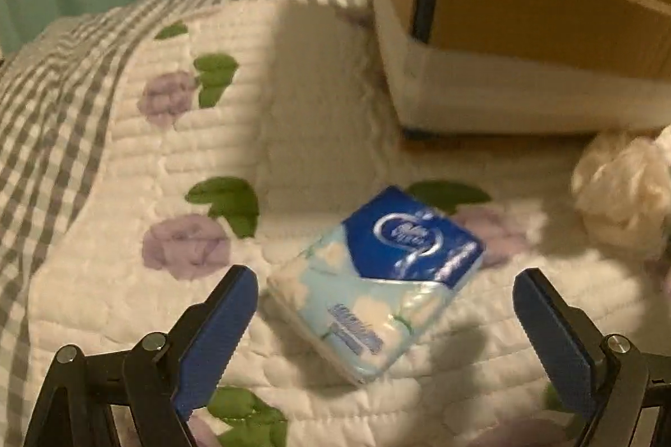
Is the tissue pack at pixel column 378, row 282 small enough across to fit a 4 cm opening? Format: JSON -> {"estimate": false}
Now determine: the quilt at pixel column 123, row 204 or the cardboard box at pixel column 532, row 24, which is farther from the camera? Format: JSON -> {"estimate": "quilt"}
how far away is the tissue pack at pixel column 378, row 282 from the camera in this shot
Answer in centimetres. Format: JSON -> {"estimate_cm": 11.7}
